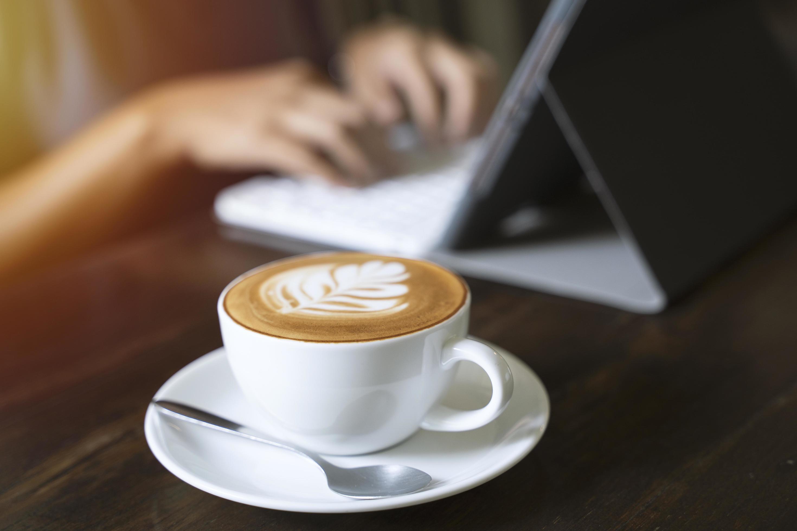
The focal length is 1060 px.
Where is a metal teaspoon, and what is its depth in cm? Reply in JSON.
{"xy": [336, 474], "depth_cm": 39.5}
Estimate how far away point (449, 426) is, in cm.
41.5
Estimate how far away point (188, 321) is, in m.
0.572
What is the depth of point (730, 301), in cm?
55.3
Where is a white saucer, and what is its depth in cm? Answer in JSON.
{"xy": [304, 479], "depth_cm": 39.7}
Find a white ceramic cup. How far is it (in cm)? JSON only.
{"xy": [361, 384], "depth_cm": 39.4}
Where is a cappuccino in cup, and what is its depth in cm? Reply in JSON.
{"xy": [354, 348], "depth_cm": 38.5}
